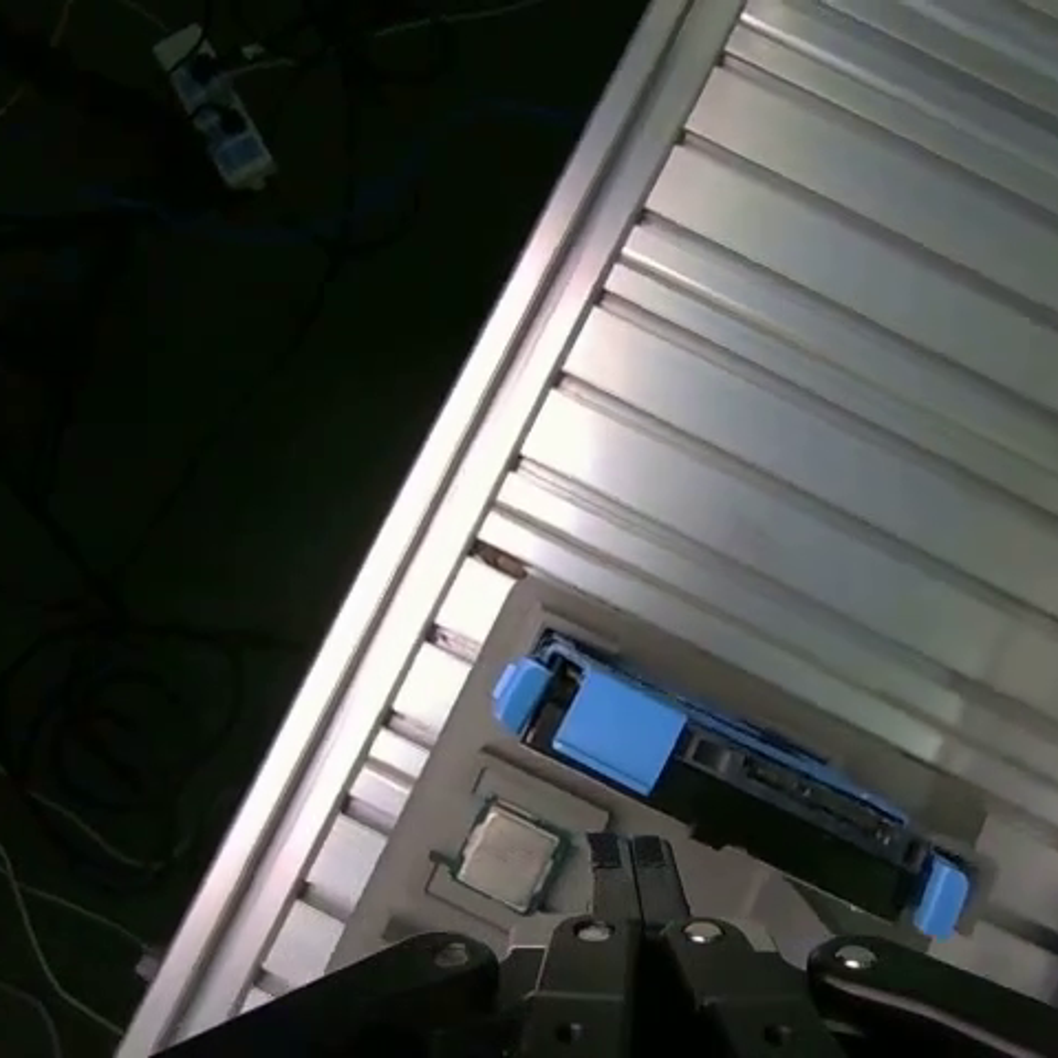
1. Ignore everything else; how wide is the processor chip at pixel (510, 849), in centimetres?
Looks like 4 cm.
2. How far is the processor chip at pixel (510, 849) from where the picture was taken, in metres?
The depth is 0.34 m.
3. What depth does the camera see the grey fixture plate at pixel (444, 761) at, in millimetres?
I'd estimate 353 mm.
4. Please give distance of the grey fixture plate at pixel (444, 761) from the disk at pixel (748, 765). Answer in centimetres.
Close to 18 cm.
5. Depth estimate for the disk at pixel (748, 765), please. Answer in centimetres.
About 21 cm.
